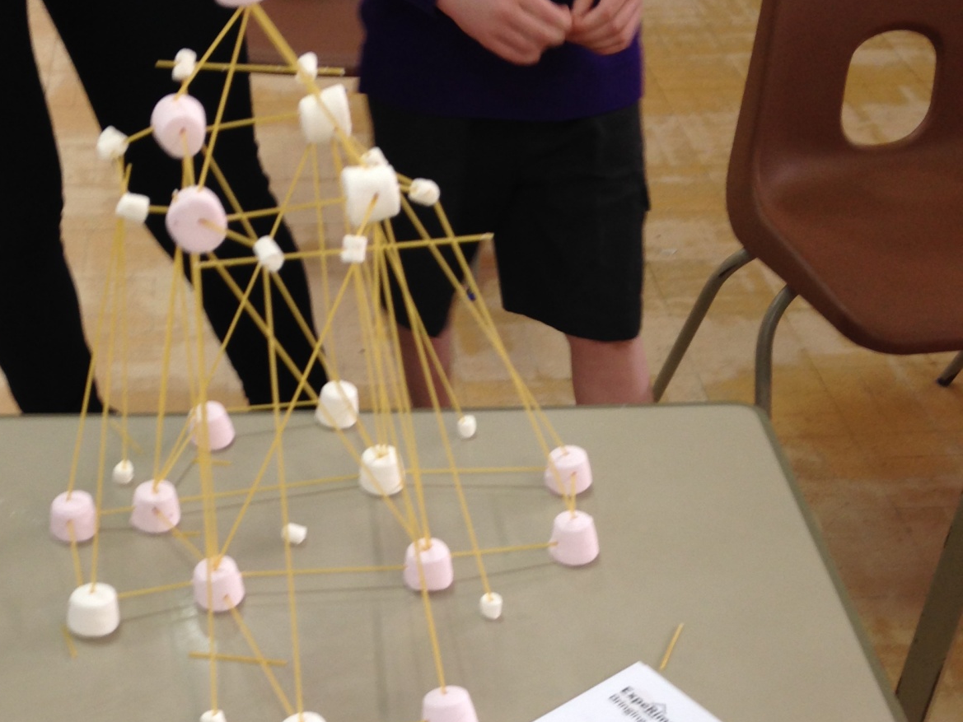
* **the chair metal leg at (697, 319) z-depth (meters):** 2.1
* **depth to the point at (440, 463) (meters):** 1.4
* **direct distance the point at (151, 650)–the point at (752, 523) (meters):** 0.4
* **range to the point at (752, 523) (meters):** 1.3
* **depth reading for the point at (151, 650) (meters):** 1.2
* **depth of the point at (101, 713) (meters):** 1.2
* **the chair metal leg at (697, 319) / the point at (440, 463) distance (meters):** 0.8
